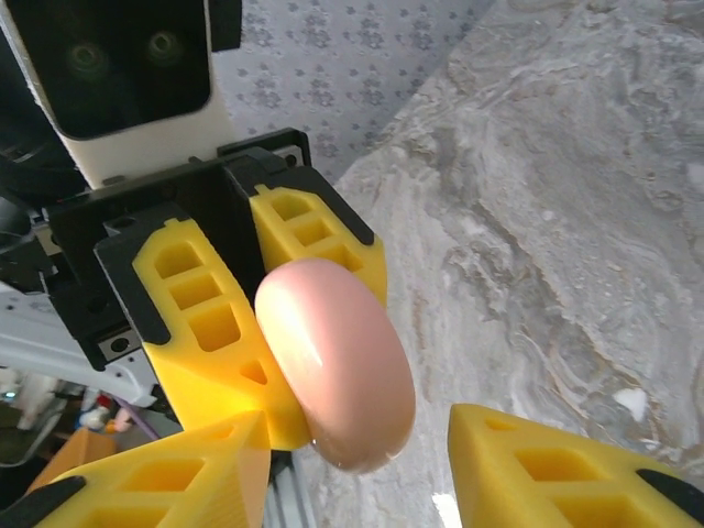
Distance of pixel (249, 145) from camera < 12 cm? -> No
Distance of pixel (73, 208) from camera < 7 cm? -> No
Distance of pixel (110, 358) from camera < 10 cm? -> No
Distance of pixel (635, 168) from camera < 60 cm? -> Yes
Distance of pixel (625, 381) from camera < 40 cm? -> Yes
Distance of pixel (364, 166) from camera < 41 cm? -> No
